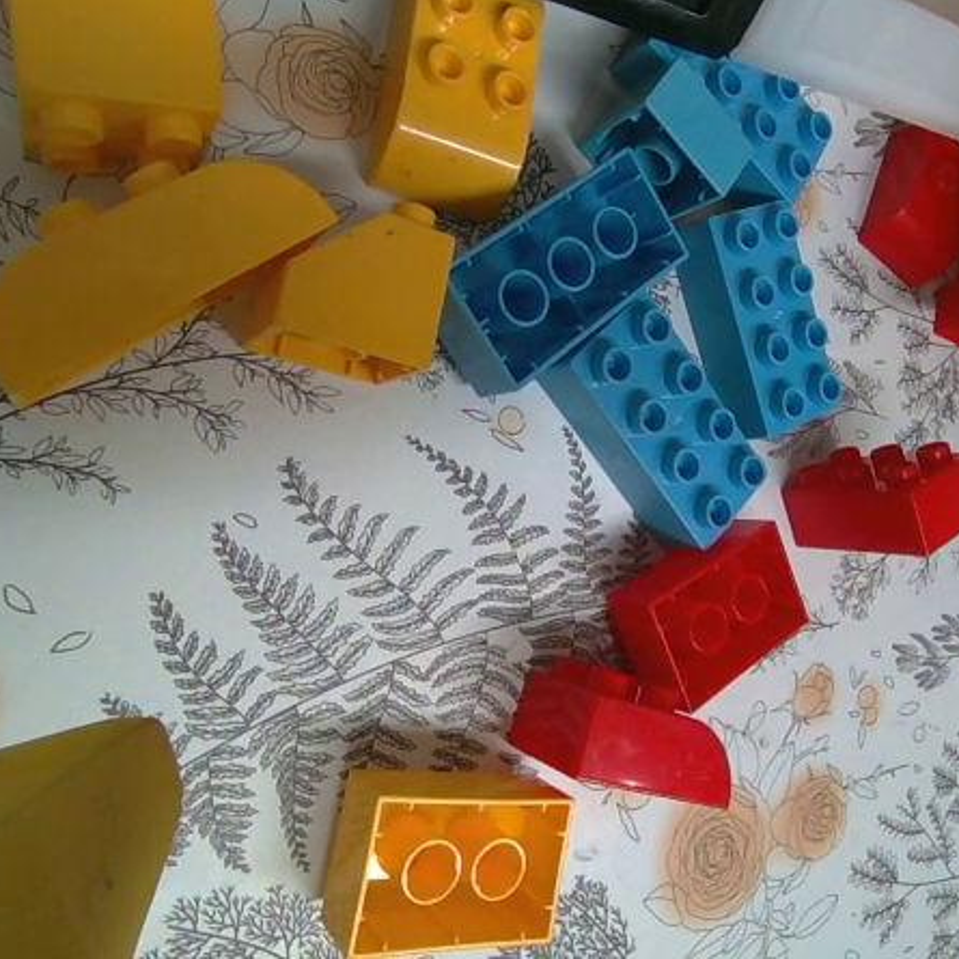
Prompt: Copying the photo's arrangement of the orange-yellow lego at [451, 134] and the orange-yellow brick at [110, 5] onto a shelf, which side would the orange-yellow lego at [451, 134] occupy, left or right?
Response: right

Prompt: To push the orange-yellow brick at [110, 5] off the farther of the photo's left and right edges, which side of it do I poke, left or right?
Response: left

